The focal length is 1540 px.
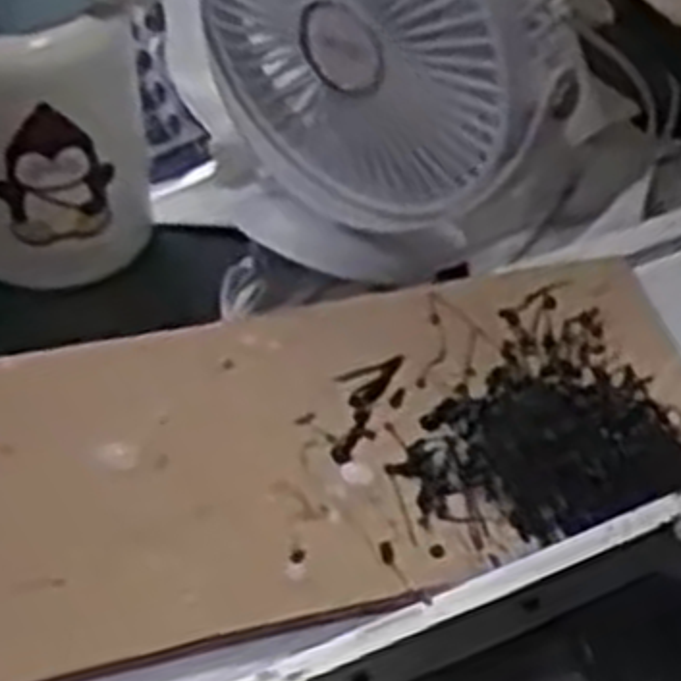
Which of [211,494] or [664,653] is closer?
[664,653]

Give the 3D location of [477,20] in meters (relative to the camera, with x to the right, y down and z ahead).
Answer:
(0.049, -0.113, 0.547)

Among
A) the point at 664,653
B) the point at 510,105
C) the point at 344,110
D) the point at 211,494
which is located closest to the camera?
the point at 664,653

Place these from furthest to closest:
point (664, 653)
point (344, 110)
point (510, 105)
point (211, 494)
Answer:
point (344, 110)
point (510, 105)
point (211, 494)
point (664, 653)

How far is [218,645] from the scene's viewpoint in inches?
14.87

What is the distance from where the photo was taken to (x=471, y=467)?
41.2cm

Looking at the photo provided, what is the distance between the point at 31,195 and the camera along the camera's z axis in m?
0.664

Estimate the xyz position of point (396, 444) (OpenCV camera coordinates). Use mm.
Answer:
(15, 29, 421)

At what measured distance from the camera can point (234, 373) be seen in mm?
444

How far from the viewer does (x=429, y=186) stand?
2.032ft

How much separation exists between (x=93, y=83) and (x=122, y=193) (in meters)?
0.057

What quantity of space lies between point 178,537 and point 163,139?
0.411 metres

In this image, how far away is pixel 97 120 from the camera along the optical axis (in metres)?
0.647

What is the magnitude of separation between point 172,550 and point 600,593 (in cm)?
12.8

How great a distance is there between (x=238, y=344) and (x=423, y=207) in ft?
0.607

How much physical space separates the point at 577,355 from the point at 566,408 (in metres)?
0.027

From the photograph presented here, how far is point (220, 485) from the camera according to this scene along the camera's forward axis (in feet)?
1.364

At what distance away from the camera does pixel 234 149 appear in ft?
2.442

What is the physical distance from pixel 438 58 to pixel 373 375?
0.623 feet

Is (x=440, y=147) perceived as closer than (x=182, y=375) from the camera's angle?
No

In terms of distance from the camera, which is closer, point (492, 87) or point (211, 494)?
point (211, 494)

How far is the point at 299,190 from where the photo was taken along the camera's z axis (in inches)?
26.93

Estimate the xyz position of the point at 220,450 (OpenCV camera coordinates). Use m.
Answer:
(-0.032, 0.030, 0.423)
